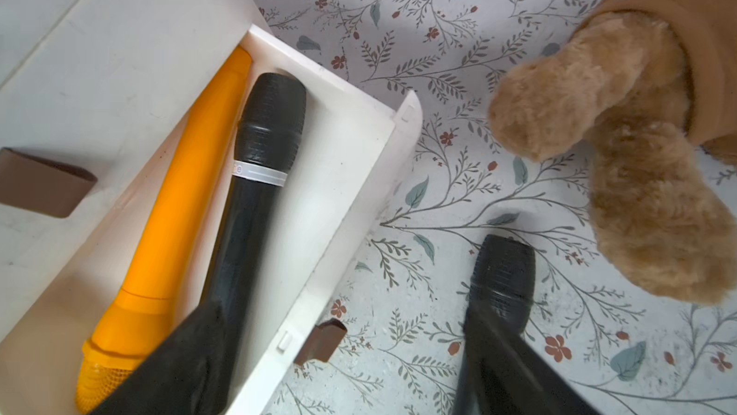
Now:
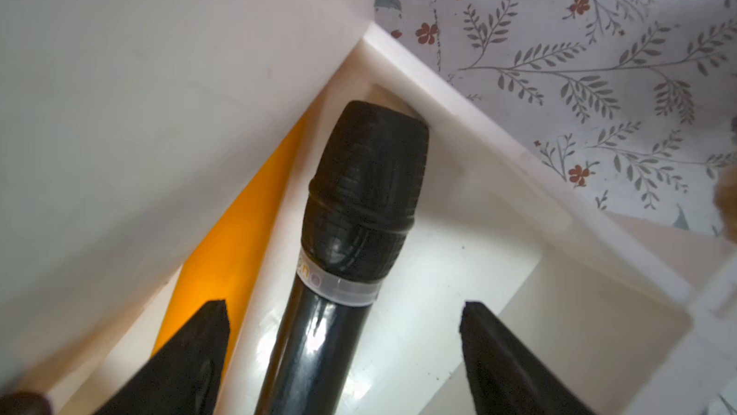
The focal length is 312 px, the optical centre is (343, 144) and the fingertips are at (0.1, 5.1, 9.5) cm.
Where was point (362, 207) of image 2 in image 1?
[264, 127]
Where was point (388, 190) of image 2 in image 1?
[278, 116]
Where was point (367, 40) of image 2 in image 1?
[250, 33]
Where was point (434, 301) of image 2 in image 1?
[330, 188]
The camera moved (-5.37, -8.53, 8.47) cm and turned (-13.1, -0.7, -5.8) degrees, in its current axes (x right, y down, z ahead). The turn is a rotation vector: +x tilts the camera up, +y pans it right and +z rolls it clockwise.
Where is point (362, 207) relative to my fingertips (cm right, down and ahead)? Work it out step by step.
Match in image 1: (264, 127)
Lens distortion: small
Without the rotation = (264, 127) rotated by (13.1, 0.7, 5.8) degrees = (271, 45)
Shift in y = 45 - 207 = -162 px
Pixels from centre = 45 - 144 = -99 px
Depth = (focal length * move down - pixels from centre * move ahead) / shift = (312 * (-8.53) - (-99) * 8.47) / (-162) = (-2661.36 - (-838.53)) / (-162) = -1822.83 / (-162) = 11.3 cm
Right of the camera ≈ 0.7 cm
Down from the camera ≈ 2.1 cm
From the fingertips = (right, down, depth) - fingertips = (0.7, 2.1, 11.3) - (0.1, 5.1, 9.5) = (0.6, -3.0, 1.8) cm
Between the fingers? no
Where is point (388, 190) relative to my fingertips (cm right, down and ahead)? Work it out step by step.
Match in image 1: (278, 116)
Lens distortion: small
Without the rotation = (278, 116) rotated by (13.1, 0.7, 5.8) degrees = (286, 35)
Shift in y = 35 - 190 = -155 px
Pixels from centre = 35 - 144 = -109 px
Depth = (focal length * move down - pixels from centre * move ahead) / shift = (312 * (-8.53) - (-109) * 8.47) / (-155) = (-2661.36 - (-923.23)) / (-155) = -1738.13 / (-155) = 11.2 cm
Right of the camera ≈ 1.6 cm
Down from the camera ≈ 1.5 cm
From the fingertips = (right, down, depth) - fingertips = (1.6, 1.5, 11.2) - (0.1, 5.1, 9.5) = (1.5, -3.6, 1.7) cm
Between the fingers? no
